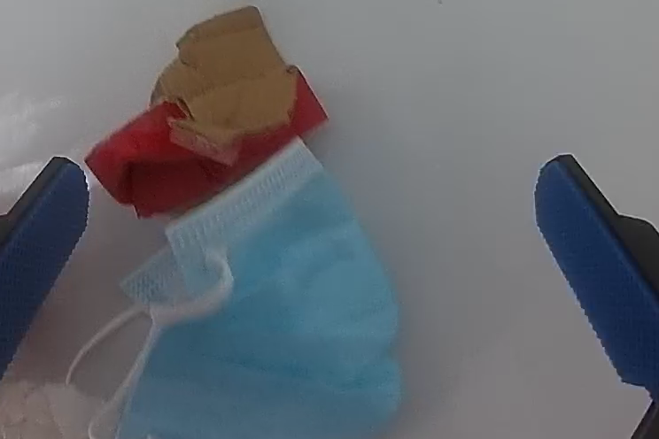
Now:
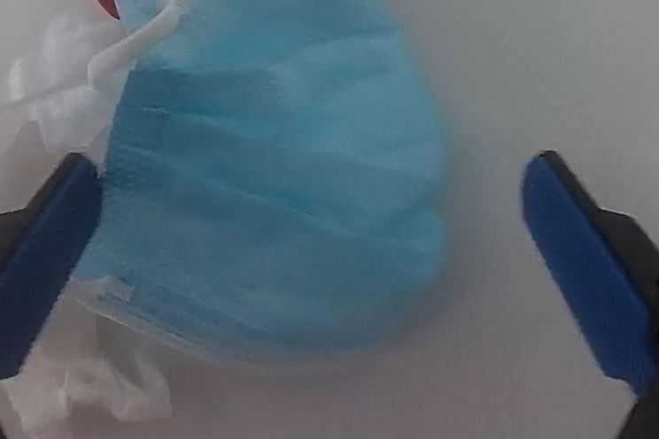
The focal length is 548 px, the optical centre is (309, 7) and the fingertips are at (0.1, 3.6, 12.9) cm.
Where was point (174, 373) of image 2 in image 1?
out of view
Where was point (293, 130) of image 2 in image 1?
[289, 320]
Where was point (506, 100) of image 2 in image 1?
[452, 268]
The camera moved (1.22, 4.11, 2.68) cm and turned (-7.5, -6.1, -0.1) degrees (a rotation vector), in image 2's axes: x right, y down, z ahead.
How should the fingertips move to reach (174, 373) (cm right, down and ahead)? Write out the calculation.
In image 1: out of view, so can't triangulate
Estimated depth ≈ 13.9 cm
Right of the camera ≈ -4.2 cm
Down from the camera ≈ 11.4 cm
From the fingertips = (right, down, depth) - fingertips = (-4.2, 11.4, 13.9) - (0.1, 3.6, 12.9) = (-4.3, 7.8, 1.0) cm
Between the fingers? no
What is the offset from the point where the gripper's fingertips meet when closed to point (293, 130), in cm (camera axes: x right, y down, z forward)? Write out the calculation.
In image 1: (289, 320)
Lens distortion: too large to triangulate
Estimated depth ≈ 11.7 cm
Right of the camera = (x - centre x) × depth / focal length = (293 - 309) × 11.7 / 548 = -0.3 cm
Down from the camera = (y - centre y) × depth / focal length = (130 - 7) × 11.7 / 548 = 2.6 cm
From the fingertips = (right, down, depth) - fingertips = (-0.3, 2.6, 11.7) - (0.1, 3.6, 12.9) = (-0.4, -1.0, -1.2) cm
Between the fingers? maybe
